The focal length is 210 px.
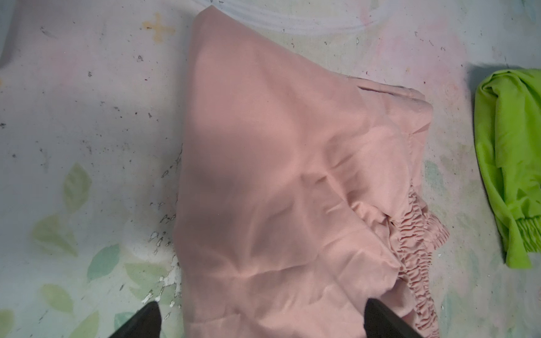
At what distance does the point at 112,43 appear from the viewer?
0.161 meters

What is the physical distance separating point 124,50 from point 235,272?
0.587ft

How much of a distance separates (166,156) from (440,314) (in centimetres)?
37.6

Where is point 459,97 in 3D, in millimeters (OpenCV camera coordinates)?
(285, -99, 337)

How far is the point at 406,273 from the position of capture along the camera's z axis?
0.199m

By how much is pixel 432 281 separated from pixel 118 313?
351 mm

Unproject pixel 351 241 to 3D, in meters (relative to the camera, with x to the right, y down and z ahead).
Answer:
(0.068, 0.058, 0.174)

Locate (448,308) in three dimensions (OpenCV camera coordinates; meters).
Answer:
(0.241, 0.177, 0.277)

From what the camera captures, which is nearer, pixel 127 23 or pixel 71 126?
pixel 71 126

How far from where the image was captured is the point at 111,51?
0.160m

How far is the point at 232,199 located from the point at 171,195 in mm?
53

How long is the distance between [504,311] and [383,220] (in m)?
0.336

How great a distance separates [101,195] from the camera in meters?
0.145

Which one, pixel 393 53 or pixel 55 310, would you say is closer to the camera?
pixel 55 310

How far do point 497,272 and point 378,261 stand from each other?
1.019 feet

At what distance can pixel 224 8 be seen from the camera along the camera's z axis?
0.200 meters

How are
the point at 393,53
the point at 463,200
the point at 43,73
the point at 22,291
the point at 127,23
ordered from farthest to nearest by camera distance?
the point at 463,200 > the point at 393,53 > the point at 127,23 > the point at 43,73 > the point at 22,291

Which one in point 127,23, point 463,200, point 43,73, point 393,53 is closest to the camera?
point 43,73

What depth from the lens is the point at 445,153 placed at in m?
0.310

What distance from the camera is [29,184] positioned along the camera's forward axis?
0.429 feet

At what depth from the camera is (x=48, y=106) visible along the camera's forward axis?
0.462ft

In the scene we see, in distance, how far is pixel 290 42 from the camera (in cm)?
22.6
